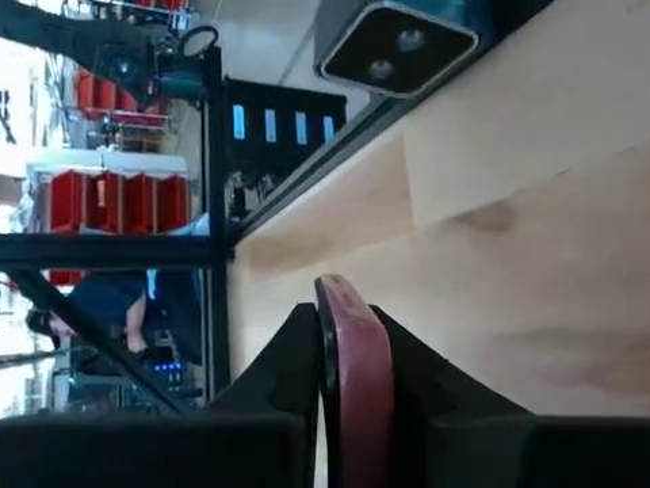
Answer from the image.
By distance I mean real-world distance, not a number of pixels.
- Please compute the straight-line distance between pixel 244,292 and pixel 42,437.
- 18.1 in
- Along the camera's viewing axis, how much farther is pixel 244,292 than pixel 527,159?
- 13.3 in
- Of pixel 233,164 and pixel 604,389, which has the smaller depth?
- pixel 604,389
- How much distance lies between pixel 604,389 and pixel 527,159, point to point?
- 2.9 in
